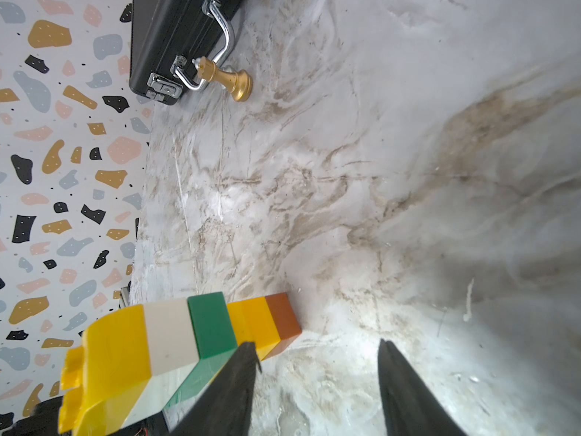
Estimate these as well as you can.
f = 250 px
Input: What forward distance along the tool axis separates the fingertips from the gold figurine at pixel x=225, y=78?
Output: Roughly 8.0 inches.
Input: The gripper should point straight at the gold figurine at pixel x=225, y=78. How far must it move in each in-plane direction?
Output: Left 3.6 inches, then up 3.5 inches.
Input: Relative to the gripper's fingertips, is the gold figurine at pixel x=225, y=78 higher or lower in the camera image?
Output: Higher.
